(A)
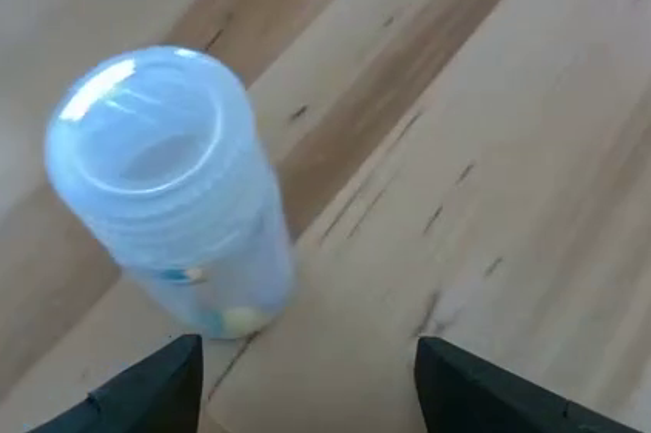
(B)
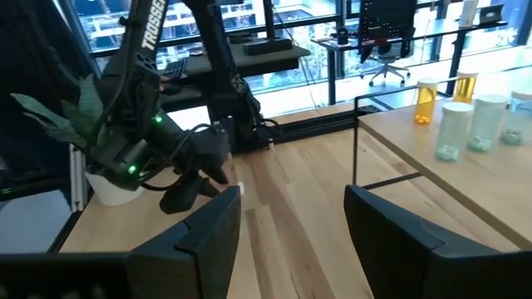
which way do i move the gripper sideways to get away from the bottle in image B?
Left.
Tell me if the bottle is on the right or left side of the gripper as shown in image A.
Left.
